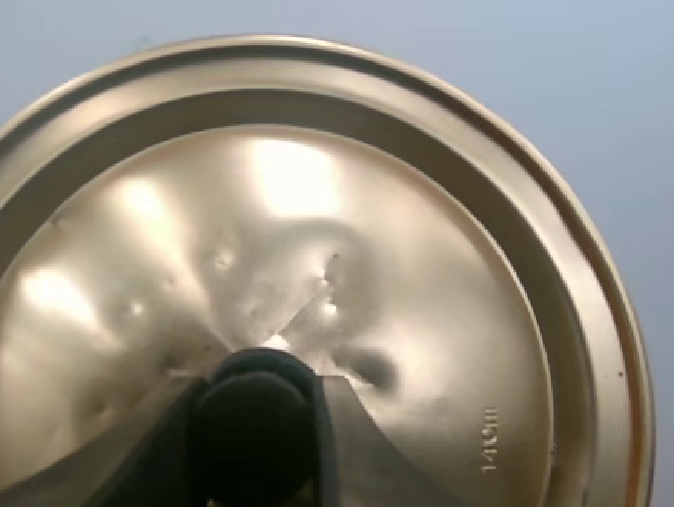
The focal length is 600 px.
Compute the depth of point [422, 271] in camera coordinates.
15.3 cm

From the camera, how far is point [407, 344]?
15.0 cm

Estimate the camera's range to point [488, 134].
15.0 cm

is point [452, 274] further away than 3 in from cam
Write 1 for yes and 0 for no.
1

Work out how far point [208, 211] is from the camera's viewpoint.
15.2 cm

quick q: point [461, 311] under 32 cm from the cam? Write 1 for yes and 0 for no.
1

